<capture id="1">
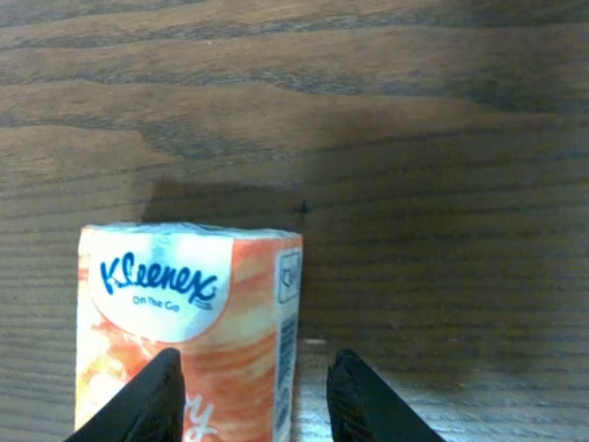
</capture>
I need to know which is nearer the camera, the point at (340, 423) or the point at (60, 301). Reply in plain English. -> Between the point at (340, 423) and the point at (60, 301), the lens is nearest to the point at (340, 423).
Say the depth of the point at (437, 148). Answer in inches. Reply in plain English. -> The camera's distance to the point at (437, 148) comes out to 4.4 in.
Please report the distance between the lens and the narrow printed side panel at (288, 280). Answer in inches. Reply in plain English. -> From the viewpoint of this photo, the narrow printed side panel at (288, 280) is 4.0 in away.
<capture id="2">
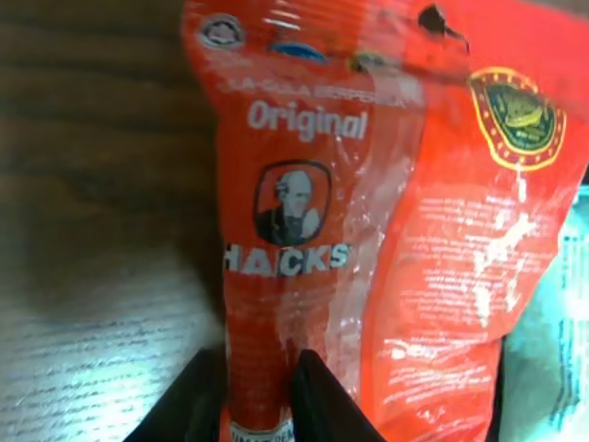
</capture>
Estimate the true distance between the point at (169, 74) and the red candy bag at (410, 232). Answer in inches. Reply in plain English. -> A straight line from the point at (169, 74) to the red candy bag at (410, 232) would be 3.0 in long.
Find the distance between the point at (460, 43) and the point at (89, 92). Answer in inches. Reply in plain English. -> The distance separating the point at (460, 43) and the point at (89, 92) is roughly 4.1 in.
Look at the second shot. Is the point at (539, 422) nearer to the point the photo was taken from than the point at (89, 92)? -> Nope.
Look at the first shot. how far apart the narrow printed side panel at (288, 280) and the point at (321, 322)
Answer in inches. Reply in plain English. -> The point at (321, 322) lies at a distance from the narrow printed side panel at (288, 280) of about 0.8 in.
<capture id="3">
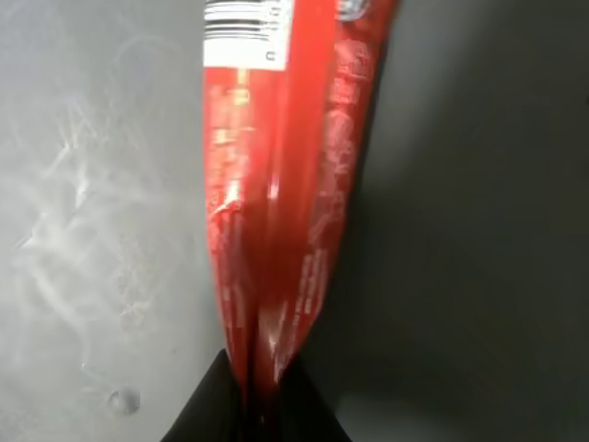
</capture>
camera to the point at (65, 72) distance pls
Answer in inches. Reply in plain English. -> The z-distance from the camera to the point at (65, 72) is 3.0 in.
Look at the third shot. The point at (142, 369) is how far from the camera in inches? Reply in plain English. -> Measured from the camera, the point at (142, 369) is 3.7 in away.
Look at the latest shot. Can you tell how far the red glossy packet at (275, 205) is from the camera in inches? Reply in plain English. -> Along the camera's viewing axis, the red glossy packet at (275, 205) is 3.0 in out.
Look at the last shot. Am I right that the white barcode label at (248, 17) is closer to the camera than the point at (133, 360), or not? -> Yep.
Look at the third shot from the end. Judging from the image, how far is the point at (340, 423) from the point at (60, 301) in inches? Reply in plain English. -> The vector from the point at (340, 423) to the point at (60, 301) has a length of 4.0 in.
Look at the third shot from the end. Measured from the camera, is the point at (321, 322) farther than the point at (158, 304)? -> Yep.
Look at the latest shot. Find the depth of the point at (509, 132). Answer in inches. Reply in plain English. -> The depth of the point at (509, 132) is 3.5 in.
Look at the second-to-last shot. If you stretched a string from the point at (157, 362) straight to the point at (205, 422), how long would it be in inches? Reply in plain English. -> The 3D distance between the point at (157, 362) and the point at (205, 422) comes to 2.3 in.
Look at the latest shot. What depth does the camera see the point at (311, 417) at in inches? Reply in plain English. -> Looking through the camera, the point at (311, 417) is about 2.5 in away.
